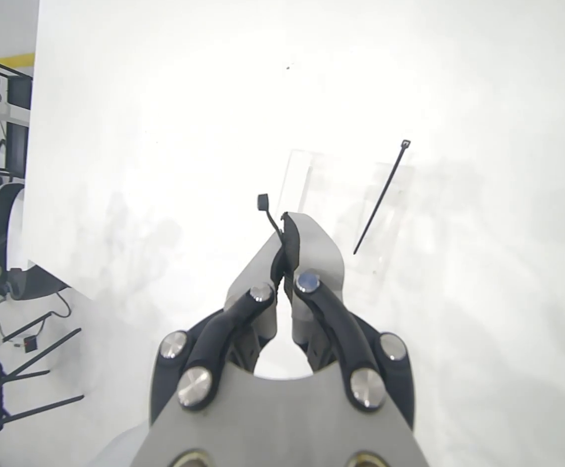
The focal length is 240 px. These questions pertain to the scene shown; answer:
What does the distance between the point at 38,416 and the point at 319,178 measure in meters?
3.462

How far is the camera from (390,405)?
56mm

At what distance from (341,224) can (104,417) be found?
95.61 inches

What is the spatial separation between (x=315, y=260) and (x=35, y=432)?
145.59 inches

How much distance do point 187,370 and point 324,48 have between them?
26.2cm

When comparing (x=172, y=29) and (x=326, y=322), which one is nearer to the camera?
(x=326, y=322)

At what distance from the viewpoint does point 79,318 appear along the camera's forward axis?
169.2cm

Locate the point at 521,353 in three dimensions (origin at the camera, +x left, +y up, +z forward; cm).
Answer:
(-17.4, -8.7, 15.6)

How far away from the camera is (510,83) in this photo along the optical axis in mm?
151

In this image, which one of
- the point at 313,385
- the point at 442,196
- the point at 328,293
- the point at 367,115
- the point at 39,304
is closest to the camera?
the point at 313,385

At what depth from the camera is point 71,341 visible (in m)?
1.769

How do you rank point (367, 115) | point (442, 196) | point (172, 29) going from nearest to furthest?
point (442, 196)
point (367, 115)
point (172, 29)

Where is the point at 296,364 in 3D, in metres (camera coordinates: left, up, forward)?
(-0.017, -0.134, 0.230)

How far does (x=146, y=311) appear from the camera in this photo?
1.082 feet

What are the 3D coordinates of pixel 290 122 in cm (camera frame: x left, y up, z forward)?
(-1.0, 11.1, 22.4)

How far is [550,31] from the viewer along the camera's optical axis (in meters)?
0.140

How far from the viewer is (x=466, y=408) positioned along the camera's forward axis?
171 mm

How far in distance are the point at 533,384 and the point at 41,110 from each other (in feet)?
2.548

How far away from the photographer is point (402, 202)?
18.5cm

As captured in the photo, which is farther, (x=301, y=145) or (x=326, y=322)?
(x=301, y=145)

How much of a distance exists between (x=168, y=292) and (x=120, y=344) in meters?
1.647

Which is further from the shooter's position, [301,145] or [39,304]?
[39,304]

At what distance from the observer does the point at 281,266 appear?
0.104 meters
